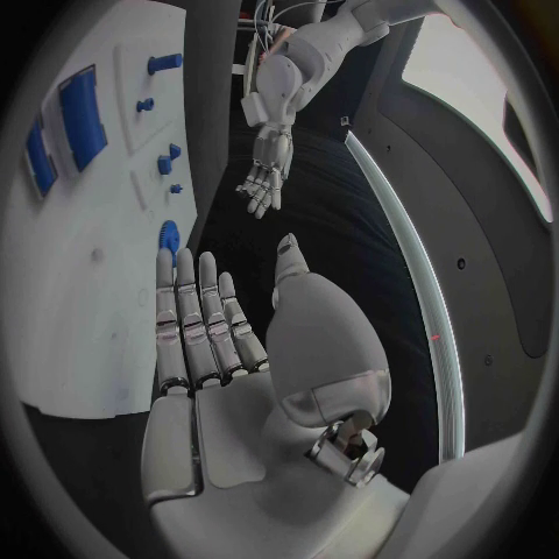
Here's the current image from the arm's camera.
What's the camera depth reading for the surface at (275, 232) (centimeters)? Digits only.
99.7
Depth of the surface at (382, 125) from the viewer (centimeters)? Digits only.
132.3
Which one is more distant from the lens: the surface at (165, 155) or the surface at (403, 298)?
surface at (403, 298)
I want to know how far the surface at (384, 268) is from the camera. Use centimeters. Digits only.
107.8
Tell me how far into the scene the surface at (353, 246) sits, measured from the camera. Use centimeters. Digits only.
110.8
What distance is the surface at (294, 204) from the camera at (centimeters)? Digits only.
117.3
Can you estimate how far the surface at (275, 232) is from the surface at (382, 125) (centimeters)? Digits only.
189.2
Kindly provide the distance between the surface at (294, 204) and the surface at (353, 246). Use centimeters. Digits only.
52.8
